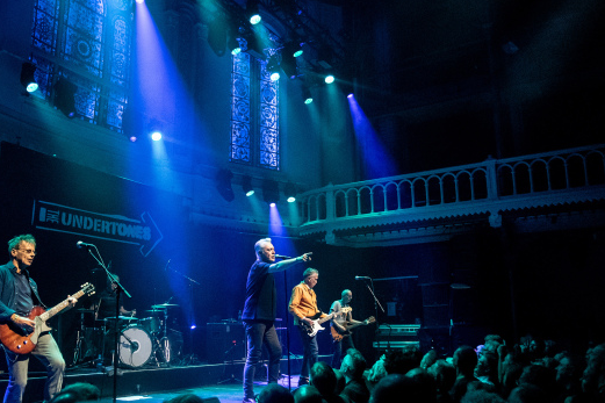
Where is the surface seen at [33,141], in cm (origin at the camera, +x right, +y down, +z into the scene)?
(-511, -115, 900)

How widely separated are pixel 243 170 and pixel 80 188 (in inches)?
216

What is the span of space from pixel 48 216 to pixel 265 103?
8365 mm

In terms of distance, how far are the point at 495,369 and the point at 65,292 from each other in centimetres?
704

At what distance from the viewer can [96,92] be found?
10550mm

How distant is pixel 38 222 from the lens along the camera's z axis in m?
8.05

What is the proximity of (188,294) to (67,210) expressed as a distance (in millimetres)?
3614

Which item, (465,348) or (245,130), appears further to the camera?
(245,130)

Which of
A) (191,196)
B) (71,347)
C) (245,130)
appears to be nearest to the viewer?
(71,347)

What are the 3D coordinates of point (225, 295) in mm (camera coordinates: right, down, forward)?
(-1981, 2430, 12461)

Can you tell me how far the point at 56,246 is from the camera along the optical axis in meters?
8.28

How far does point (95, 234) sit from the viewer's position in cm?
909

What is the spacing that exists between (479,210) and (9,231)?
34.0ft

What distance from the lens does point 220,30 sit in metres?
10.0

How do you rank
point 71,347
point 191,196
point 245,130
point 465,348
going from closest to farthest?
point 465,348 < point 71,347 < point 191,196 < point 245,130

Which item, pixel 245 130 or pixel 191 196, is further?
pixel 245 130

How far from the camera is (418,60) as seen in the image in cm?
1637

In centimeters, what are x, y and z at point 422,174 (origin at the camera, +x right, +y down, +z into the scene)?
(328, -73, 1376)

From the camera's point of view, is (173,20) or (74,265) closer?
(74,265)

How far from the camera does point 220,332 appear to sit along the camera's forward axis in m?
9.87

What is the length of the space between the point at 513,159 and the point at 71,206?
34.7ft

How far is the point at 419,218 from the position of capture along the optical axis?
1297cm

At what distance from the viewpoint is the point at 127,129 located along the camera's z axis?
34.3ft
